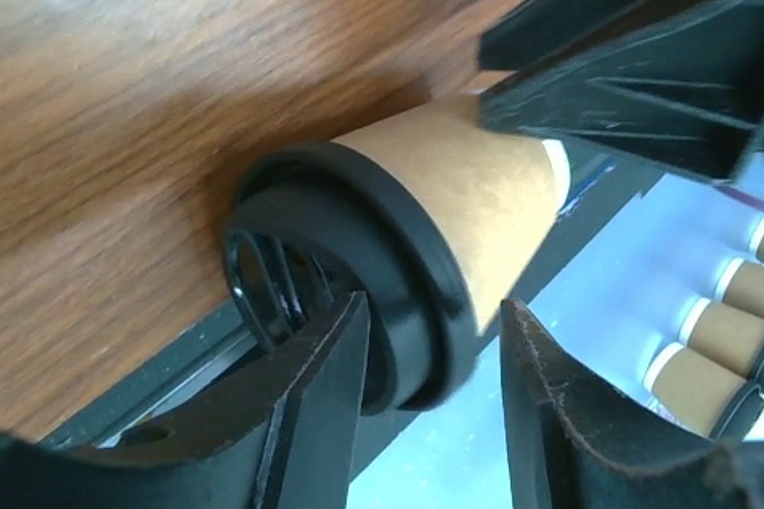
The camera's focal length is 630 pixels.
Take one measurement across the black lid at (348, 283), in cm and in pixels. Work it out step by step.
Actual size ≈ 8.5 cm
Edge pixels: (255, 167), (441, 399)
Size in the image = √((441 − 255)² + (399 − 167)²) = 297 px
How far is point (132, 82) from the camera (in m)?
0.16
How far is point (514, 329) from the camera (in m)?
0.12
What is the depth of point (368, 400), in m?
0.17
